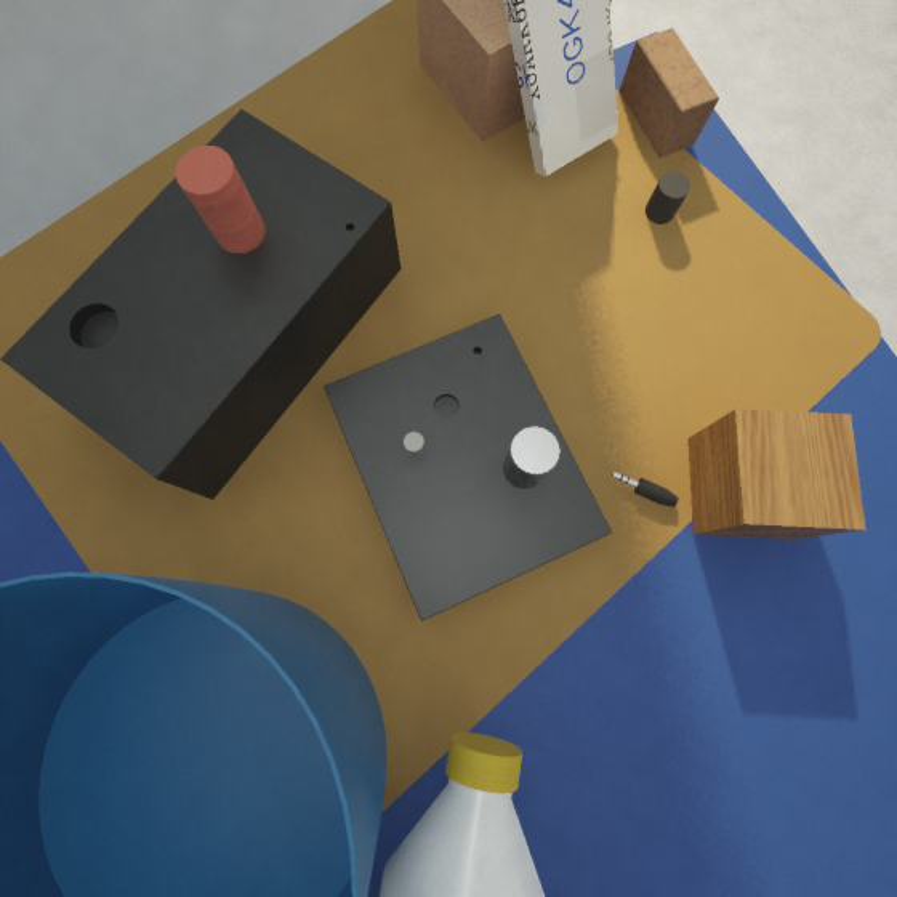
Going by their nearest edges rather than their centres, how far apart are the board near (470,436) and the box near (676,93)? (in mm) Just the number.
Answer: 145
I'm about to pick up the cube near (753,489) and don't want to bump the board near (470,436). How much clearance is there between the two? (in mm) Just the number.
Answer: 43
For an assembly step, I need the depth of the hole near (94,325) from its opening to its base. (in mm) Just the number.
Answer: 8
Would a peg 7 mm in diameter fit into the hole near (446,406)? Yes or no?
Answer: yes
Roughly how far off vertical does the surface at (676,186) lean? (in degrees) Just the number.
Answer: 89
